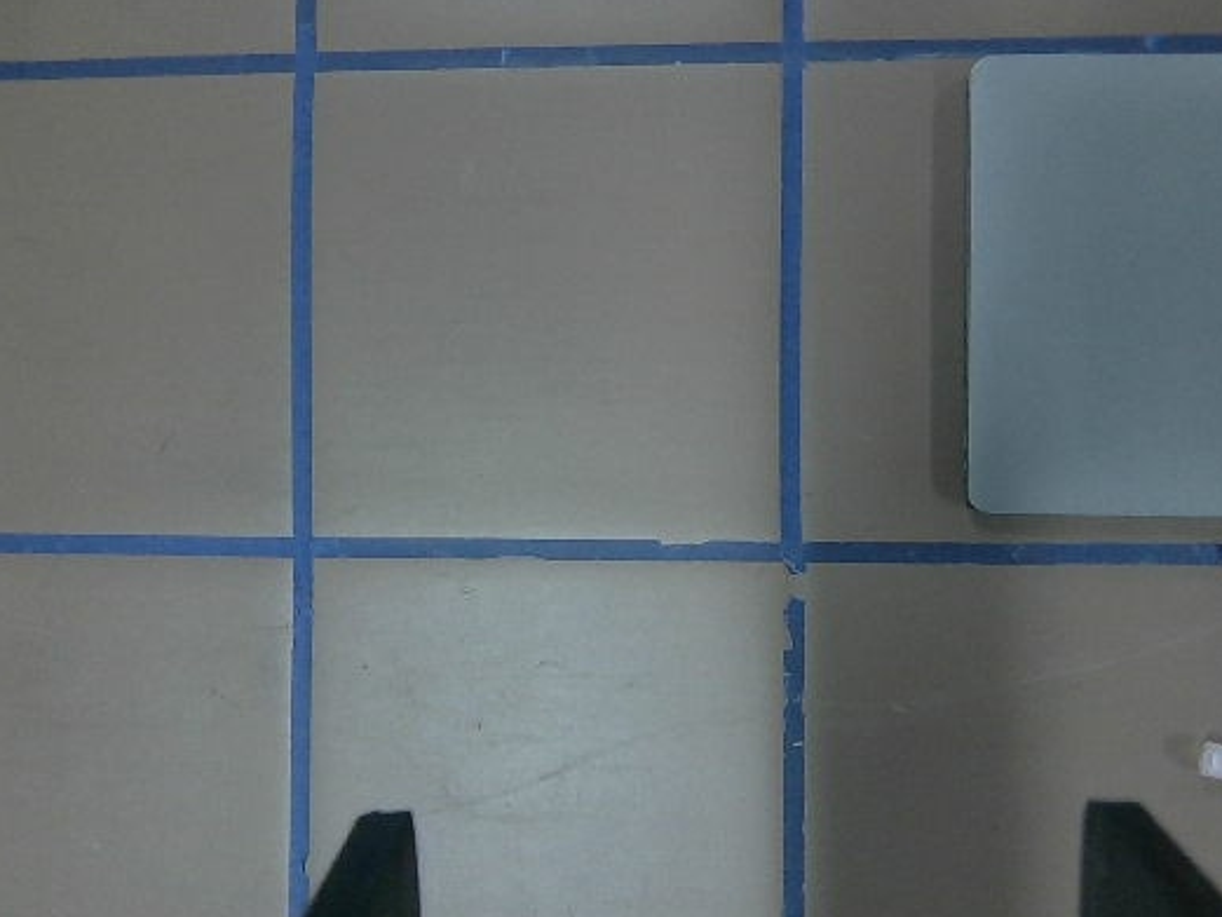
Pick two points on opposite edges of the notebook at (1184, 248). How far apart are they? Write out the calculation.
Real size ≈ 20.2 cm
Endpoints: (1184, 57), (1184, 514)
Size in the image = 514 - 57 = 457 px
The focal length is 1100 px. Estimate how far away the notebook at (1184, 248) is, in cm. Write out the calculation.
Distance = focal length × real size / size in the image = 1100 × 20.2 / 457 = 48.6 cm
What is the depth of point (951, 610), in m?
0.506
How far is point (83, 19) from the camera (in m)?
0.515
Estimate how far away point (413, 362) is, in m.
0.517
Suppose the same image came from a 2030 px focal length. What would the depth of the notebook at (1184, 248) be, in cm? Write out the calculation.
Distance = focal length × real size / size in the image = 2030 × 20.2 / 457 = 89.7 cm
